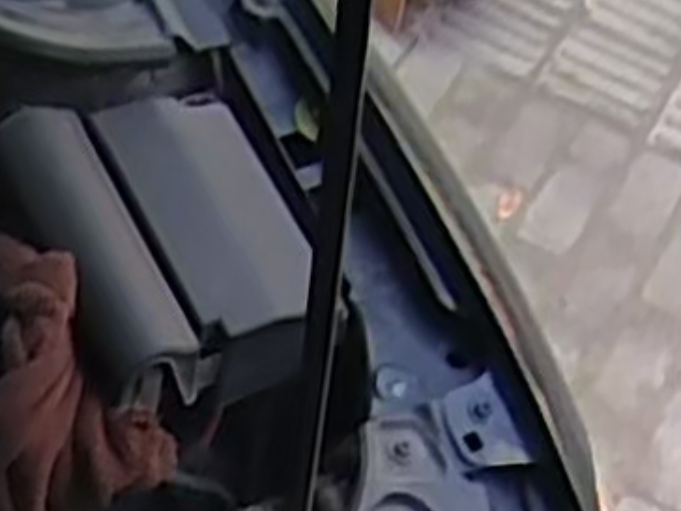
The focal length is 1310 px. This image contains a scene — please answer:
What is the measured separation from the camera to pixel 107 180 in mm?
814

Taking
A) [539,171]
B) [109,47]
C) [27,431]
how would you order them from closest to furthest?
[27,431]
[109,47]
[539,171]

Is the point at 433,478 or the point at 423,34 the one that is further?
the point at 423,34

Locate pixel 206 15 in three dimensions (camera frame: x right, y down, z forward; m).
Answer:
(-0.099, -0.176, 0.962)

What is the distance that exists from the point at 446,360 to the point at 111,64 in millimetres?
306

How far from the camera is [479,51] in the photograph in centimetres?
208.2

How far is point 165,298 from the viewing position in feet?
2.627

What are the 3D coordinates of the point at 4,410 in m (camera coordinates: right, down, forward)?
(-0.191, 0.089, 0.730)

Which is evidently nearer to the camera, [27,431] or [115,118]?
[27,431]

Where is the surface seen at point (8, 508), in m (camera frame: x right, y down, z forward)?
(-0.201, 0.153, 0.773)

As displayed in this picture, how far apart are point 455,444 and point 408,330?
88 mm

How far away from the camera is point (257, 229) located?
85.5cm

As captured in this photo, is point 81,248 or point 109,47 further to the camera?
point 109,47

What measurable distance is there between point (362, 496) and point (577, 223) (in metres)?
1.203

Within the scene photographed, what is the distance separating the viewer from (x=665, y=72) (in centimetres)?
215.3

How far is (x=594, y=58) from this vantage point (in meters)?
2.145

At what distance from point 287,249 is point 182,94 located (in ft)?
0.476

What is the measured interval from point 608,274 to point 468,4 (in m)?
0.486

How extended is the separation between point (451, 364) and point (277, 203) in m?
0.158

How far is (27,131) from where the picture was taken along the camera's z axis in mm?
837

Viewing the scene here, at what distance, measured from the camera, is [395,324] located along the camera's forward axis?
0.880m

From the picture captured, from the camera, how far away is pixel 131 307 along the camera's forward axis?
79.4 centimetres

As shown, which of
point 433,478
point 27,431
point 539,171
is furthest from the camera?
point 539,171
